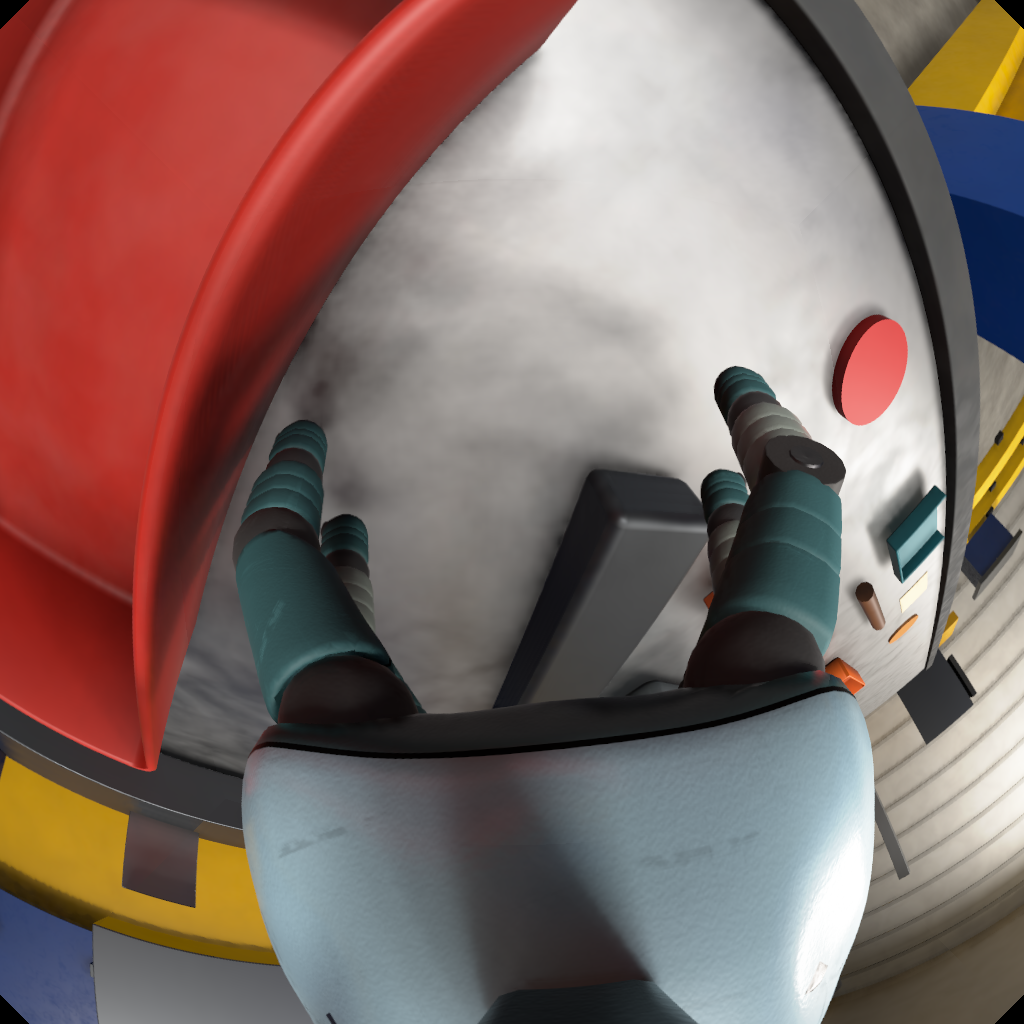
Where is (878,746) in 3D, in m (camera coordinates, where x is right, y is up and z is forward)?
(4.333, -2.773, 3.118)

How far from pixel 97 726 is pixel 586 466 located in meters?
0.249

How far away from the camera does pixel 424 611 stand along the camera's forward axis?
203 millimetres

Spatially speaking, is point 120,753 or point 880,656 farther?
point 880,656

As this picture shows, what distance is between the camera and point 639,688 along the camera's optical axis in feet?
0.917

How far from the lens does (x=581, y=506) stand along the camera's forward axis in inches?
6.48

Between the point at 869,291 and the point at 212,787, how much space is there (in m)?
0.636

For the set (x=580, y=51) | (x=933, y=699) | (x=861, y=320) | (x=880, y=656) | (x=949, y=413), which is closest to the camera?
(x=580, y=51)

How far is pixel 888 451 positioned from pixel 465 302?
0.885 feet

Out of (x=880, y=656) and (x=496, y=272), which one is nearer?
(x=496, y=272)

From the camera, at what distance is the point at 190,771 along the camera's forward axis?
11.44 inches

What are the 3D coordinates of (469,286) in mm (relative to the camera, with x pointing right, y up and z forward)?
(-13, 68, 115)

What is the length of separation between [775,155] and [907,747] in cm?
597.0

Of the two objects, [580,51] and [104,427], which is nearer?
[580,51]

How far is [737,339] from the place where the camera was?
0.138 metres

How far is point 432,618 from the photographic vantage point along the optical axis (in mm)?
207

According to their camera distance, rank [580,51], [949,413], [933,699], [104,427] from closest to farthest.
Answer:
1. [580,51]
2. [104,427]
3. [949,413]
4. [933,699]

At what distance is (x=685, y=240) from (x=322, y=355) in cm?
12.4

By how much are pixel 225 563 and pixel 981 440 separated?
404.0 centimetres

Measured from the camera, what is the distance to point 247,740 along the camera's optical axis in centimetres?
28.3

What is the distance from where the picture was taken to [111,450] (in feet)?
0.366

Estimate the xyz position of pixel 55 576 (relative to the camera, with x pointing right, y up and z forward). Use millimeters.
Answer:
(-236, -33, 125)

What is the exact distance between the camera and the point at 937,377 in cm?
16.4
